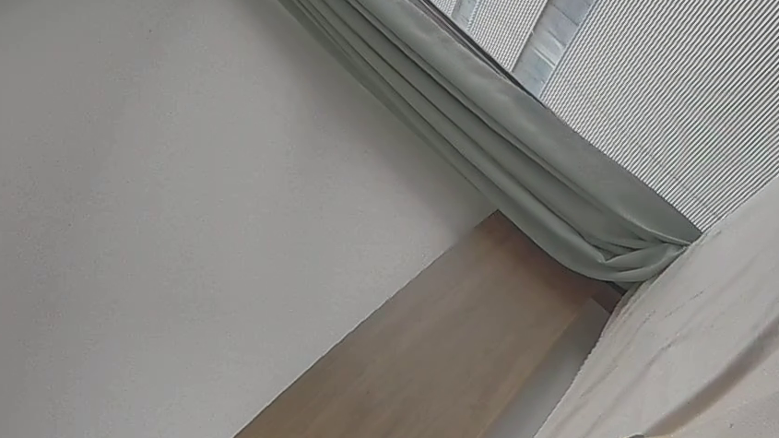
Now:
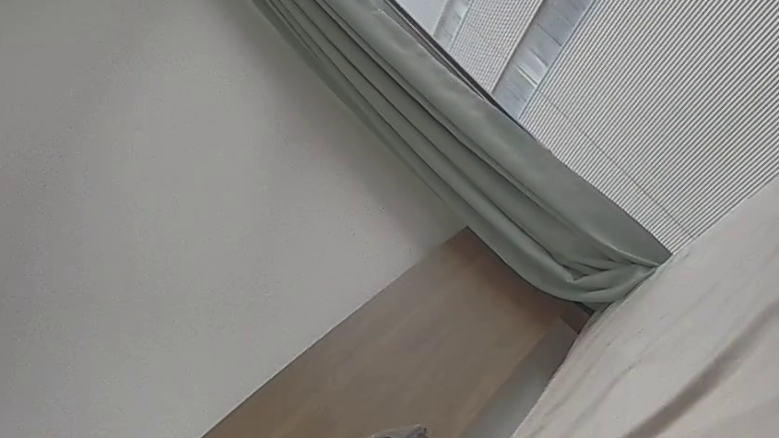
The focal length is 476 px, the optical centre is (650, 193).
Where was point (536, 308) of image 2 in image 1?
[568, 289]
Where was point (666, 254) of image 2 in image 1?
[696, 232]
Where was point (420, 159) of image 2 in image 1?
[449, 145]
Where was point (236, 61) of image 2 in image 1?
[260, 55]
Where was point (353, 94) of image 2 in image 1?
[379, 83]
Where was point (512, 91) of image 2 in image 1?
[530, 73]
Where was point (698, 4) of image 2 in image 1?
out of view
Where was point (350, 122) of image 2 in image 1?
[377, 110]
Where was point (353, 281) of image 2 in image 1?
[388, 268]
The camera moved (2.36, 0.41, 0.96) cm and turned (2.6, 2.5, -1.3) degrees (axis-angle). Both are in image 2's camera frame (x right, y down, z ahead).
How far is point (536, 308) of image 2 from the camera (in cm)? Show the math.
In image 1: (568, 289)
Lens distortion: small
Corrected for the turn = (568, 289) rotated by (-2.6, -2.5, 1.3) degrees = (543, 310)
Disparity in x = 543 − 536 = 7 px, too small to triangulate
Depth ≈ 133.1 cm
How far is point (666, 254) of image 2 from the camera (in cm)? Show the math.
In image 1: (696, 232)
Lens distortion: small
Corrected for the turn = (696, 232) rotated by (-2.6, -2.5, 1.3) degrees = (674, 254)
Disparity in x = 674 − 666 = 8 px, too small to triangulate
Depth ≈ 133.5 cm
